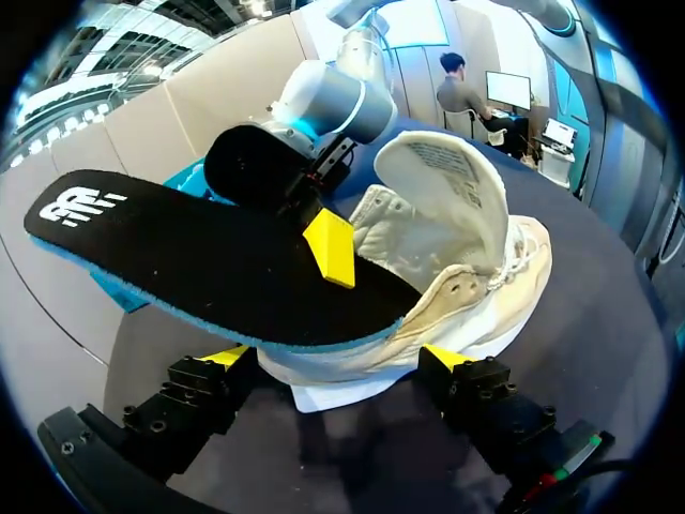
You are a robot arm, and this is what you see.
[request] What depth would a depth sensor at the camera report for the spot at pixel (528, 244)?
A: 14.0 centimeters
B: 48.5 centimeters
C: 26.1 centimeters
D: 7.5 centimeters
[reply] A
[request] In terms of distance from the camera, by what margin does the spot at pixel (231, 84) exceed the spot at pixel (350, 422)?
A: 137.7 centimeters
B: 90.7 centimeters
[reply] A
[request] I need to know which is nearer the camera, the spot at pixel (304, 251) or the spot at pixel (258, 112).
A: the spot at pixel (304, 251)
B: the spot at pixel (258, 112)
[reply] A
[request] Of the spot at pixel (411, 217) and the spot at pixel (203, 182), which sits deeper in the scene?
A: the spot at pixel (203, 182)
B: the spot at pixel (411, 217)
[reply] A
